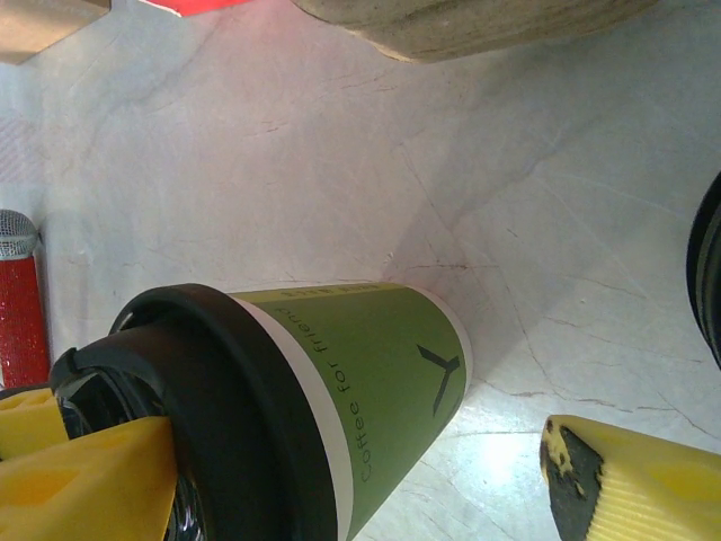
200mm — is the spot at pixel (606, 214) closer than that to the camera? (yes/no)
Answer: Yes.
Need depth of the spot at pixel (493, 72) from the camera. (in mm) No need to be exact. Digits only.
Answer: 160
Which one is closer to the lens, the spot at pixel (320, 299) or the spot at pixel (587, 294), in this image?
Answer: spot at pixel (320, 299)
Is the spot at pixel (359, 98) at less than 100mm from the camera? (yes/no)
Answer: No.
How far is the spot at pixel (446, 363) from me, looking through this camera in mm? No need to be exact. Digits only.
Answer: 152
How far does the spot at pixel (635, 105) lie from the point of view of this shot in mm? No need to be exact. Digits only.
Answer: 135
